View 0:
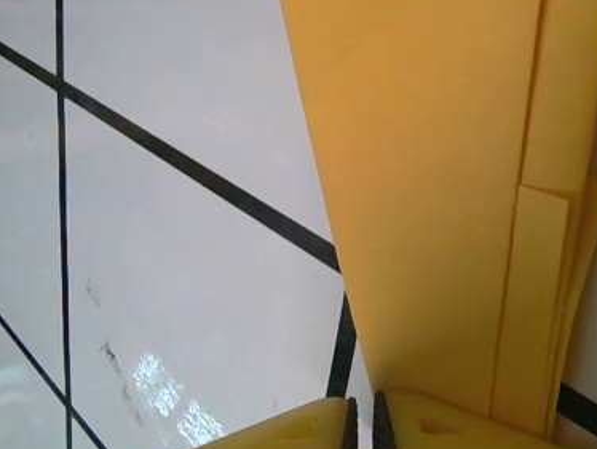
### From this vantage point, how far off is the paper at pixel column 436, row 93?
2.8 inches

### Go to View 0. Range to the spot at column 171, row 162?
5.0 inches

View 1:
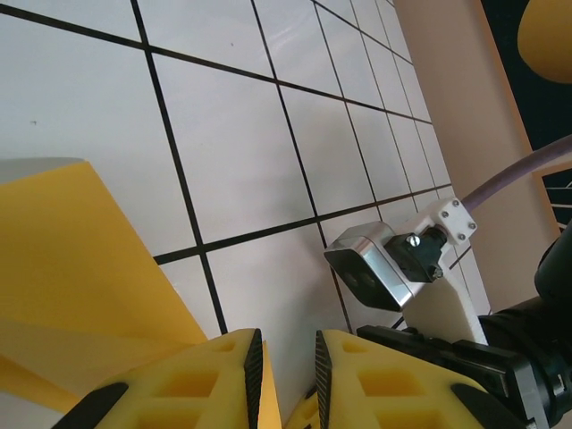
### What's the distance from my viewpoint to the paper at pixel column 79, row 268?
4.7 inches

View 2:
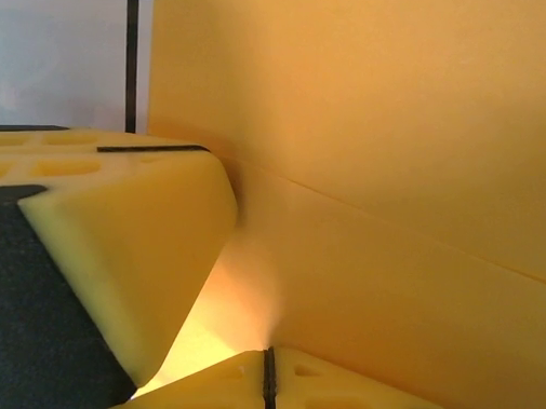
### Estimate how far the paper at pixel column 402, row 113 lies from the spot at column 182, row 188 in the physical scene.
1.5 inches

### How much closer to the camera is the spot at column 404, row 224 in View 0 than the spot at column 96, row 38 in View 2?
0.9 inches

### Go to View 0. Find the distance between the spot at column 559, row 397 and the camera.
2.9 inches

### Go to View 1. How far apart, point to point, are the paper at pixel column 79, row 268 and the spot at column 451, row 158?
24.1 inches

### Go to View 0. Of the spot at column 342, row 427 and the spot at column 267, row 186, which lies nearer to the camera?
the spot at column 342, row 427

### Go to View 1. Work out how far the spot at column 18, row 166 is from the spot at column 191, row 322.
3.3 inches

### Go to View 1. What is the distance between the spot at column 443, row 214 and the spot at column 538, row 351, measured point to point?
3.3 inches

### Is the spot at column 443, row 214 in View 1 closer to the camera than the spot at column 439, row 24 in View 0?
no

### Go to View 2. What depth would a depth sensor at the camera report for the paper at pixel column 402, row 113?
2.7 inches

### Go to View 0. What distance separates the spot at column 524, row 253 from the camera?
2.7 inches

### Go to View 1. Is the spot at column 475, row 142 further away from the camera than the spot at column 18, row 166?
yes

